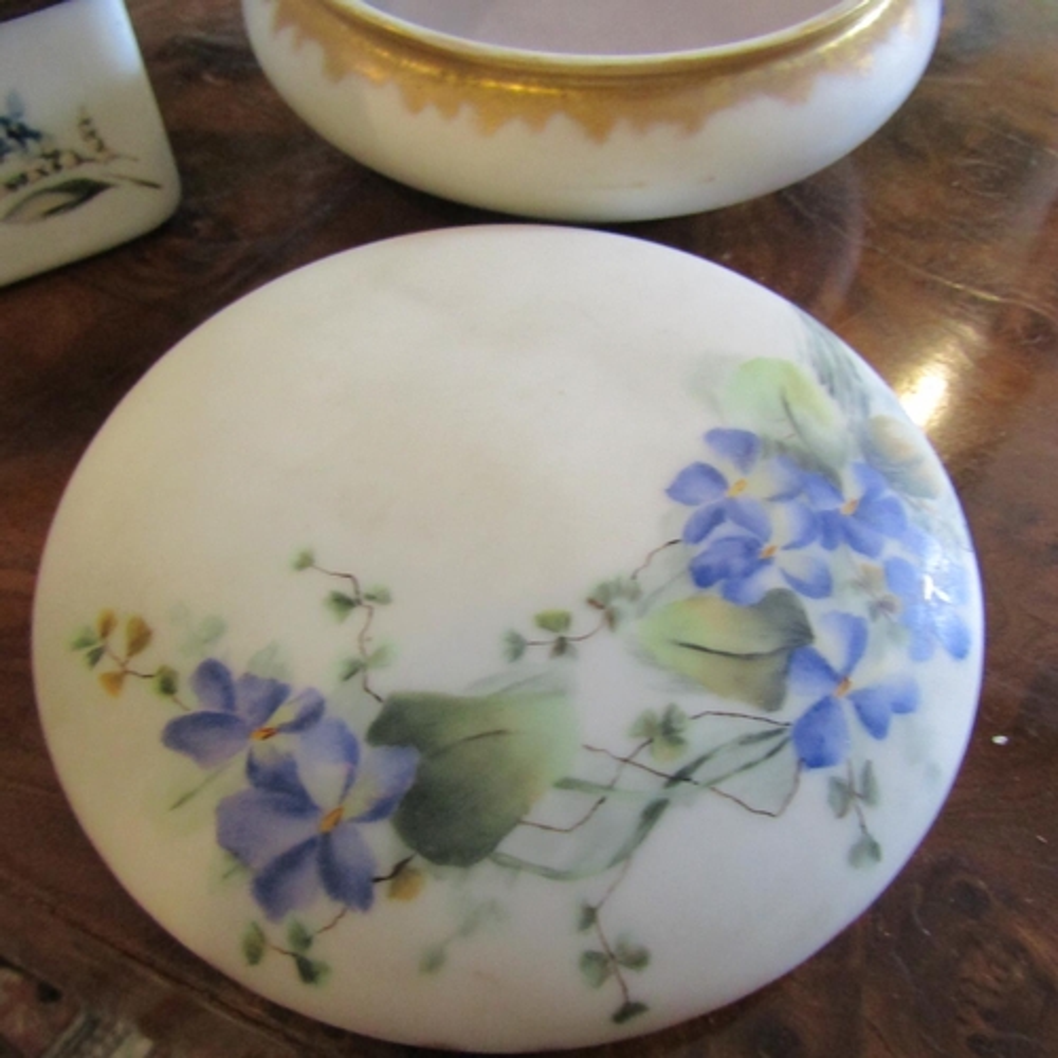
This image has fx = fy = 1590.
Tell me the distance from the viewpoint to the round porcelain lid at column 511, row 640. (in inches) Use a full sentence. The picture puts the round porcelain lid at column 511, row 640 at a depth of 9.0 inches.
I'm curious how wide the round porcelain lid at column 511, row 640 is. (in inches) Use a full sentence. To fit around the round porcelain lid at column 511, row 640, the fingers should spread 5.5 inches.
